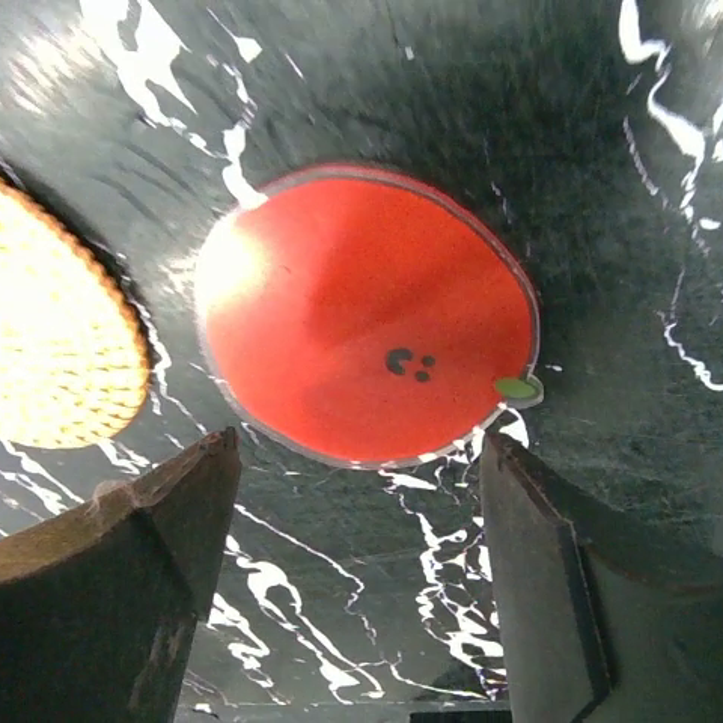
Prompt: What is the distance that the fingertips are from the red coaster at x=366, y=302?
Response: Distance is 0.033 metres.

